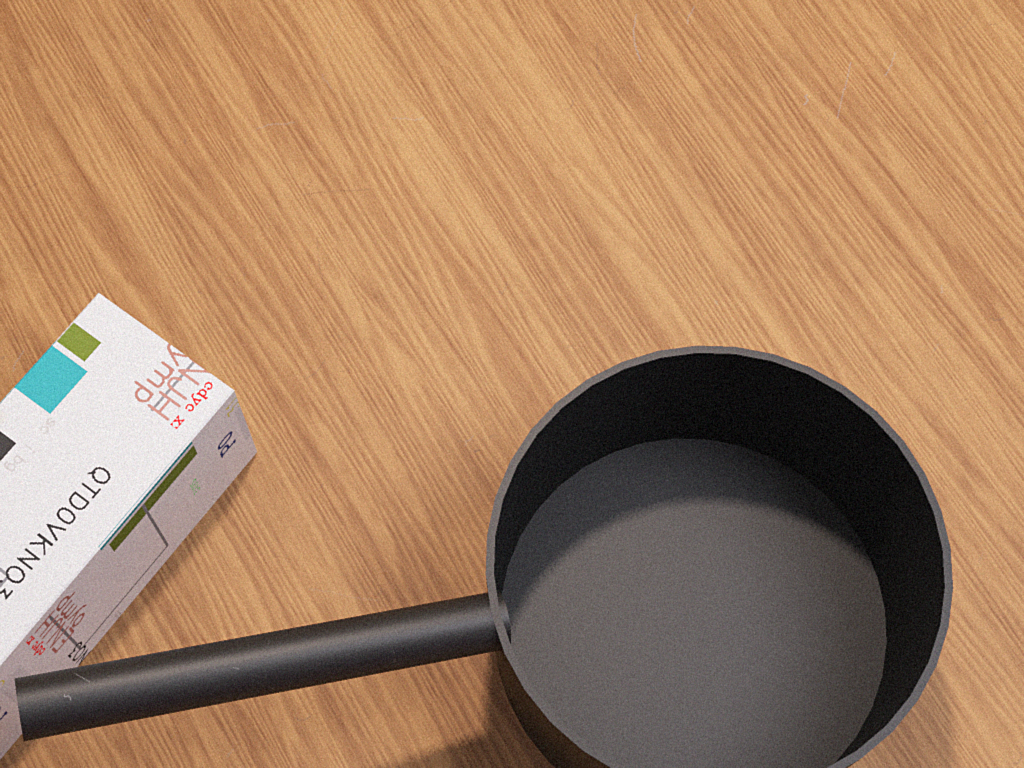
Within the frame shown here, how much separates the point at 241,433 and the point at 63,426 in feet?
0.249

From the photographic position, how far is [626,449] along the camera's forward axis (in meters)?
0.765

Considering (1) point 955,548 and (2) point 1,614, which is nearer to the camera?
(2) point 1,614

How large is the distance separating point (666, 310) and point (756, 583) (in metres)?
0.129

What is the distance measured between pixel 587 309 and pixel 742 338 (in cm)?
6.9

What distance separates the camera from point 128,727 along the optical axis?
28.52 inches

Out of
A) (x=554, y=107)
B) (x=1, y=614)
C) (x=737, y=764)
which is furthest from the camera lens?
(x=554, y=107)

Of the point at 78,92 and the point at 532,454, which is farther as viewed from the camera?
the point at 78,92

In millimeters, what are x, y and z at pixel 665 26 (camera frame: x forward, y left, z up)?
(845, -72, 168)

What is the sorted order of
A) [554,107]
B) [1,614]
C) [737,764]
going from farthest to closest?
[554,107]
[737,764]
[1,614]

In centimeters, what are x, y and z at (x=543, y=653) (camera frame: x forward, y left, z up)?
(73.3, -1.3, -11.0)

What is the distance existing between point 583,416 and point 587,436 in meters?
0.027

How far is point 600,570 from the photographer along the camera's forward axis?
74.6cm

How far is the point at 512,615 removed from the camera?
739 millimetres

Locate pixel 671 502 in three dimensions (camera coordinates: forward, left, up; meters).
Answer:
(0.757, -0.067, -0.050)

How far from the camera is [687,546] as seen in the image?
75.0 cm

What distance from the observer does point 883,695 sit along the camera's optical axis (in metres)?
0.710

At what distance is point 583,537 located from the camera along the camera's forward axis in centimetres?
75.1

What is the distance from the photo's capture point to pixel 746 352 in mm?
683

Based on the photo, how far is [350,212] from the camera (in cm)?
80.9

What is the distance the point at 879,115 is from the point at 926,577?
249 mm

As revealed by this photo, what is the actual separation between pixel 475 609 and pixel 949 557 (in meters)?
0.174

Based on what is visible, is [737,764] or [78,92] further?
[78,92]
